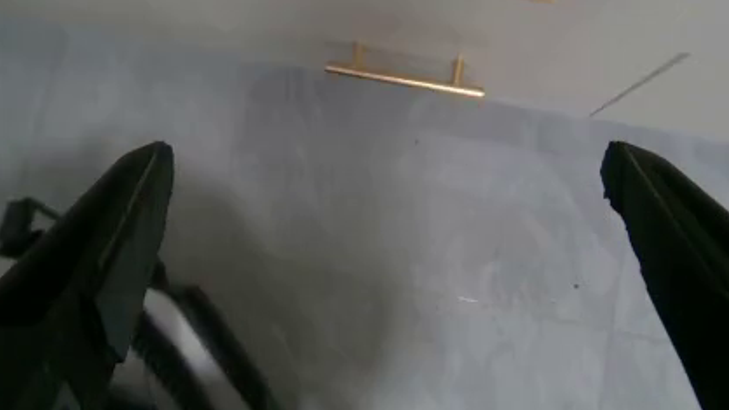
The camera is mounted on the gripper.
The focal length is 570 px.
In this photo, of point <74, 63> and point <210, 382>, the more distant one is point <74, 63>.
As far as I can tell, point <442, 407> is sixty-seven centimetres from the camera.
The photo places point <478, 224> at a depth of sixty-nine centimetres.
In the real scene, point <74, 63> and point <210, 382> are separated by forty-eight centimetres, point to point.
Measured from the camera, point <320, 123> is seventy centimetres away.
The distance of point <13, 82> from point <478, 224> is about sixty-three centimetres.
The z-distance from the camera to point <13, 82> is seventy-three centimetres.
